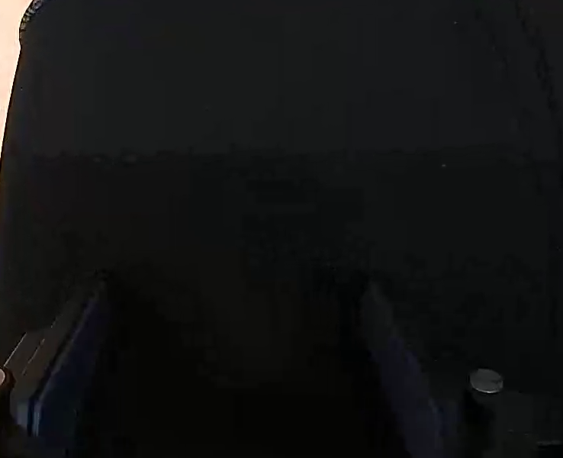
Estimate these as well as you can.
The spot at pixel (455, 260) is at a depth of 11.2cm.
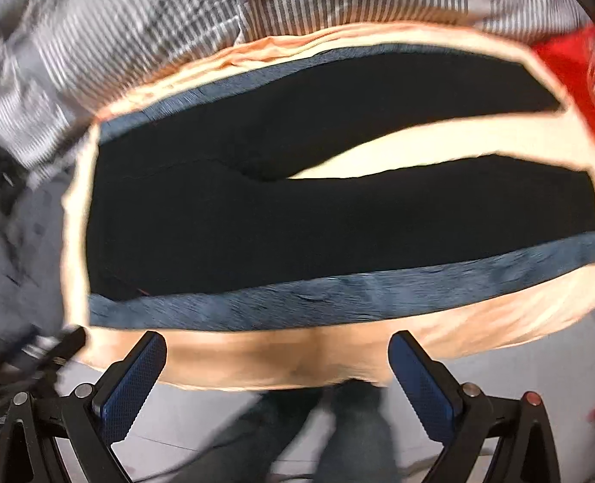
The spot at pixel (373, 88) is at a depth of 29.1cm.
